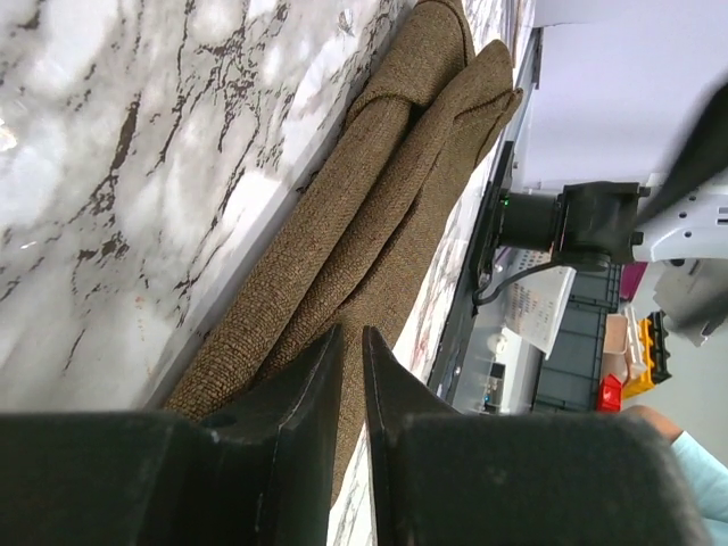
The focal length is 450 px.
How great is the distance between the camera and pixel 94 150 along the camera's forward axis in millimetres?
70

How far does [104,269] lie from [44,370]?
18 millimetres

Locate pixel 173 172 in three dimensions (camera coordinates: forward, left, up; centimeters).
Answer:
(8.5, 3.7, 2.0)

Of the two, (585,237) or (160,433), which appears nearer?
(160,433)

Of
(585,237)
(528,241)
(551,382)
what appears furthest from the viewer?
(551,382)

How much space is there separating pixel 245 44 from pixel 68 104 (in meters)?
0.044

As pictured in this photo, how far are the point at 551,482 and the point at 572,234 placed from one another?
1.500ft

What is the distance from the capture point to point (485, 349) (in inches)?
28.46

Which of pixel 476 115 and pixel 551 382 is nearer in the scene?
pixel 476 115

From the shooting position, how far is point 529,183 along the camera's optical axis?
2.794 feet

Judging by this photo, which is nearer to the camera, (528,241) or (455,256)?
(455,256)

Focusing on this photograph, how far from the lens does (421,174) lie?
15.8cm

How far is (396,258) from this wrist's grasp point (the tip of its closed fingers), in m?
0.036

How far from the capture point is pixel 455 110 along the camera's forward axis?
0.172m

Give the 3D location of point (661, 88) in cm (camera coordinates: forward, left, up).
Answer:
(63.6, -42.5, 27.5)

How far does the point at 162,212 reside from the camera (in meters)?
0.084

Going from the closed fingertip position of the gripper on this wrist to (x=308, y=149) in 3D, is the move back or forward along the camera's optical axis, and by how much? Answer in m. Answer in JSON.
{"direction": "back", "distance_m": 0.021}

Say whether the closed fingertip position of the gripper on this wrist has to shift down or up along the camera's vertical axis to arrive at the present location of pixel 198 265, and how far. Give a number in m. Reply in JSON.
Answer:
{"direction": "up", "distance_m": 0.021}

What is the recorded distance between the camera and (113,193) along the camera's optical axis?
2.90 inches

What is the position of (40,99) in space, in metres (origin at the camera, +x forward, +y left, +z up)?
(0.061, 0.045, 0.025)

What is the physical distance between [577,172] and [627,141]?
9.8 centimetres

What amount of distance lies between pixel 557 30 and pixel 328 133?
0.625m

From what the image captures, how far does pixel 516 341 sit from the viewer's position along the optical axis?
1.155 metres

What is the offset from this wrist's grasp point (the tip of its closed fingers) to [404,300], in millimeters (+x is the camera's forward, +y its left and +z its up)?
(34, -22, 10)

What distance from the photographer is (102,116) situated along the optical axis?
2.74 inches

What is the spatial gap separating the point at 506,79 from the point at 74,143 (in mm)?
199

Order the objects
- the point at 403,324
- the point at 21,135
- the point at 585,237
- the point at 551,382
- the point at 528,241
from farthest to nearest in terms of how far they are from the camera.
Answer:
the point at 551,382
the point at 528,241
the point at 585,237
the point at 403,324
the point at 21,135
